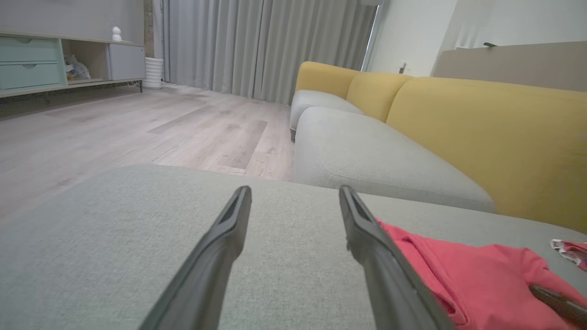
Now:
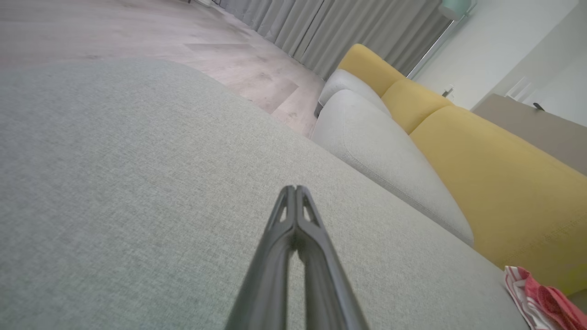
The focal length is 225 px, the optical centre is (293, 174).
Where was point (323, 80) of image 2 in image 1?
[288, 106]
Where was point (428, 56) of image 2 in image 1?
[371, 44]
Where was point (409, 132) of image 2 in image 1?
[384, 120]
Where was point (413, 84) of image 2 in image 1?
[369, 74]
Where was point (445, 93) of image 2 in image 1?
[401, 70]
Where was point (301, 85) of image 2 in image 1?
[269, 119]
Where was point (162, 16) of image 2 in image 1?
[120, 115]
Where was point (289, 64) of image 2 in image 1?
[252, 105]
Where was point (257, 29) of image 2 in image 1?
[211, 88]
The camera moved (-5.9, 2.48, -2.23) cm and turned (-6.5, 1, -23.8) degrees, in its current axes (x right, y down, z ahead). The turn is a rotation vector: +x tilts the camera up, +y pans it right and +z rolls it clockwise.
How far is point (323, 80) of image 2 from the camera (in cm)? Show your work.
Match in image 1: (288, 106)
Lens distortion: small
Corrected for the turn = (288, 106) rotated by (6.5, -1, 23.8) degrees = (318, 81)
Parallax in x = 318 - 323 = -5 px, too small to triangulate
Estimated depth ≈ 323.4 cm
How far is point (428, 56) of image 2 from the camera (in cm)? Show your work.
Match in image 1: (371, 44)
Lens distortion: small
Corrected for the turn = (371, 44) rotated by (6.5, -1, 23.8) degrees = (425, 55)
Parallax in x = 425 - 428 = -3 px, too small to triangulate
Estimated depth ≈ 293.5 cm
